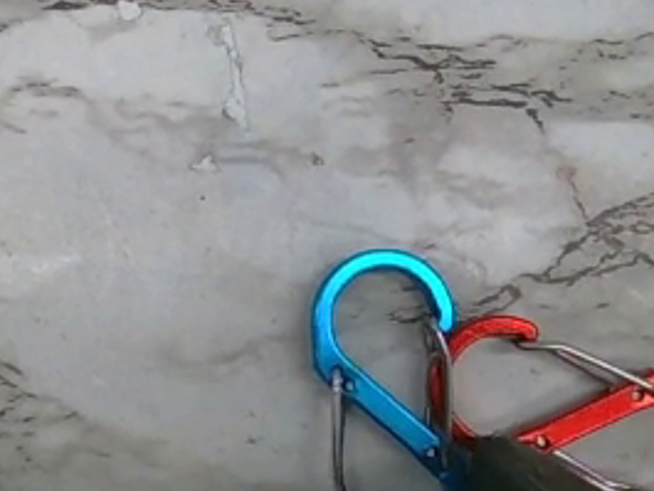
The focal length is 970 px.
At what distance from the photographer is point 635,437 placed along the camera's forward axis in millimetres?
159

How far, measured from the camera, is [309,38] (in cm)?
15.9

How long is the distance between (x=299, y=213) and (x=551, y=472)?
0.057 meters

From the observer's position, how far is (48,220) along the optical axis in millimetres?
152

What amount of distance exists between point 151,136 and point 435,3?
5.0 centimetres

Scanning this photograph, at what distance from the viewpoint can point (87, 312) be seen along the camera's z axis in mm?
151

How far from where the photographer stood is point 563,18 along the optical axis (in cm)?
16.3

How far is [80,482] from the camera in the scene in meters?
0.149

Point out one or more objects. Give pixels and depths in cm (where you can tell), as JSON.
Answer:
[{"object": "blue S-shaped keyring clip", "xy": [391, 415]}, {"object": "red clip", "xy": [591, 420], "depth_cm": 15.5}]

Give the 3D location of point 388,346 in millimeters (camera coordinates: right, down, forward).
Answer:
(10, 16, 156)

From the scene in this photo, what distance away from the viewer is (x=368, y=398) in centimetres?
15.2

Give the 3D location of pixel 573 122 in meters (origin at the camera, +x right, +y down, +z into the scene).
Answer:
(0.039, -0.019, 0.162)

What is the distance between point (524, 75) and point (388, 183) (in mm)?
28

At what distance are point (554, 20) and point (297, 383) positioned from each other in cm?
7.2

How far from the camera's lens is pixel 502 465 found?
13.4 centimetres
